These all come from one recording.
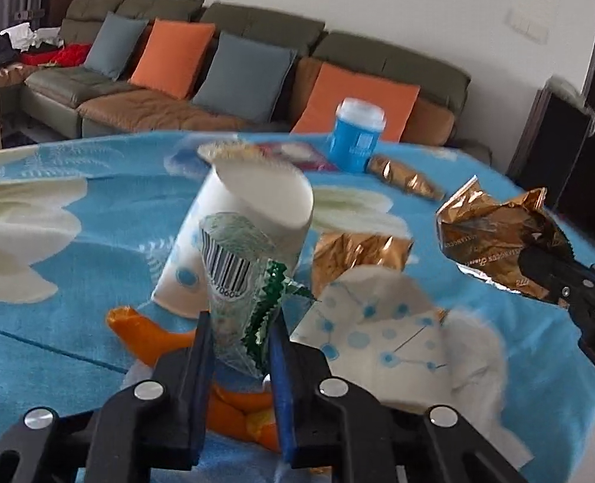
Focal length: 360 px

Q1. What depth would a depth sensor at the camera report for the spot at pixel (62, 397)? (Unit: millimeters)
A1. Approx. 119 millimeters

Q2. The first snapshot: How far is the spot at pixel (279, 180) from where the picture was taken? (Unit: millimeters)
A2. Approx. 158 millimeters

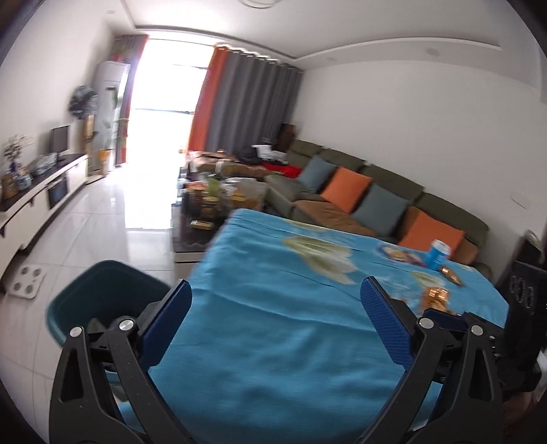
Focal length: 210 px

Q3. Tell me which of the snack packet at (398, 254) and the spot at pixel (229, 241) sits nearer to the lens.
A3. The spot at pixel (229, 241)

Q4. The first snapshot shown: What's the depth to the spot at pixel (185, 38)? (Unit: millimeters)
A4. Approx. 1598 millimeters

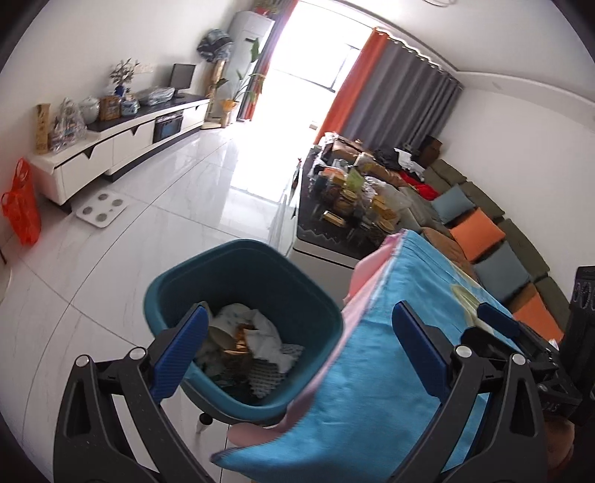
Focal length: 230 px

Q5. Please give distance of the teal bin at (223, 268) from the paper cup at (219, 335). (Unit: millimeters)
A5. Approx. 99 millimeters

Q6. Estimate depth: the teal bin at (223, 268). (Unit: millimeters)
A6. Approx. 303 millimeters

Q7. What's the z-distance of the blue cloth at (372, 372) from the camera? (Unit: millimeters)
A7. Approx. 173 millimeters

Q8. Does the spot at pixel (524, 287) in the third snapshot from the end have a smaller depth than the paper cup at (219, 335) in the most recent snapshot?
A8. Yes

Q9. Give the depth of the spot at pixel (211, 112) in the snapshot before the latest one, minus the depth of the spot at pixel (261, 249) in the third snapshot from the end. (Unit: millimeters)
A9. 3174 millimeters

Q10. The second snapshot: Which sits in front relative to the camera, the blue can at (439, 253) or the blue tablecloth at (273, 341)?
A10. The blue tablecloth

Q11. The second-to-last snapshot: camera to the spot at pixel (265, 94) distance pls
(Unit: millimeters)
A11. Approx. 3549 millimeters

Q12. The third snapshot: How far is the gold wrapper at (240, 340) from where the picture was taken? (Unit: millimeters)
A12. Approx. 294 millimeters

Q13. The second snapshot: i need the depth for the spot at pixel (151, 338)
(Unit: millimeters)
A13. Approx. 60 millimeters

